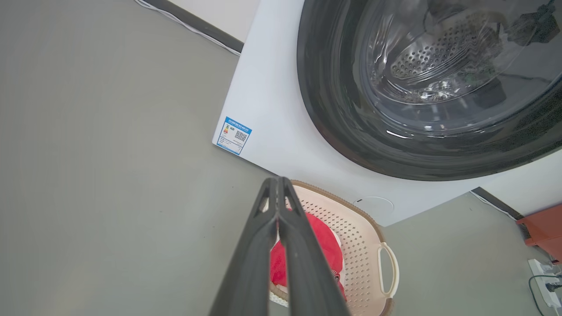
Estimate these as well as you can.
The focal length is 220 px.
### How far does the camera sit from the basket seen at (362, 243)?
about 41.4 cm

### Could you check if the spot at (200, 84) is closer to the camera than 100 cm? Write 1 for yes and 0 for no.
1

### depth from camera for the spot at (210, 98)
about 58.3 cm

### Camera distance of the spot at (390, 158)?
about 37.9 cm

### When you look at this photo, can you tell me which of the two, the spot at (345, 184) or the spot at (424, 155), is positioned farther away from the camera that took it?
the spot at (345, 184)

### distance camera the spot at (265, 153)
about 47.7 cm

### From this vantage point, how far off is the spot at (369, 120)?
about 37.0 cm

